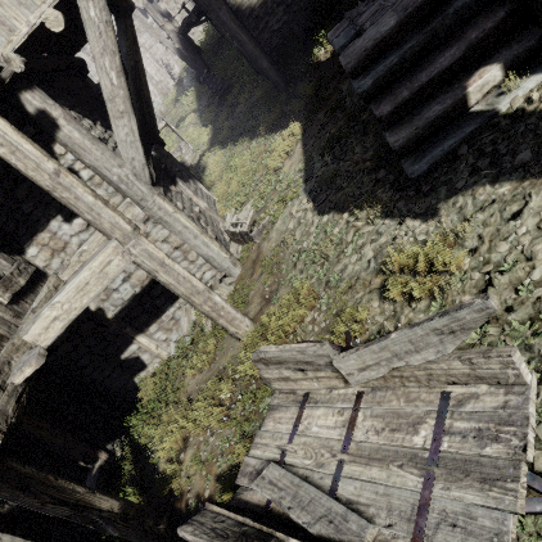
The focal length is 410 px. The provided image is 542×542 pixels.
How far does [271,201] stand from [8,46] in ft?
17.6

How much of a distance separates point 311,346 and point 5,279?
6.18 metres

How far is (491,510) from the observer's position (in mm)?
2282

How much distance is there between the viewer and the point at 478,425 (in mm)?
2665

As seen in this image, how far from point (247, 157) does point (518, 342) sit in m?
11.0

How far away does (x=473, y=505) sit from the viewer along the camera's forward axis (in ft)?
7.81

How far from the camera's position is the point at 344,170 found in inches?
324

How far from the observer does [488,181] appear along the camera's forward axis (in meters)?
5.13

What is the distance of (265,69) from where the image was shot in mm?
13389

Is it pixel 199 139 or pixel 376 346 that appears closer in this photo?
pixel 376 346

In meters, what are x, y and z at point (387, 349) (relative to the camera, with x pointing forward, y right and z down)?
(3.12, 0.92, 0.63)

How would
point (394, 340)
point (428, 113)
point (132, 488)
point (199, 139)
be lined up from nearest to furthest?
point (394, 340), point (428, 113), point (132, 488), point (199, 139)

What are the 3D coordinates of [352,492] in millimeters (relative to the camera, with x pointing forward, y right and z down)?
(3147, 675, 1834)

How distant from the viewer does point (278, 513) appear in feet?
12.0

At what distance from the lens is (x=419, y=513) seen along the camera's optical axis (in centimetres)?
260

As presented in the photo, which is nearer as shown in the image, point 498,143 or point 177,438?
point 498,143

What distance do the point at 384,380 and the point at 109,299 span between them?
726 centimetres

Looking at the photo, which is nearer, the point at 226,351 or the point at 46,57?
the point at 226,351

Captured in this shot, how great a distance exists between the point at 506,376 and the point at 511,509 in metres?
0.84

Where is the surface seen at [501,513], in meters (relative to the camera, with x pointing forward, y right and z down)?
(2.23, 1.41, 1.48)

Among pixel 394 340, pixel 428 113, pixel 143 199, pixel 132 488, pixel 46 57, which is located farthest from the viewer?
pixel 46 57

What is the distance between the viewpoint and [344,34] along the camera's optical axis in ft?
28.5

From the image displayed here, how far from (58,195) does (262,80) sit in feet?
41.6
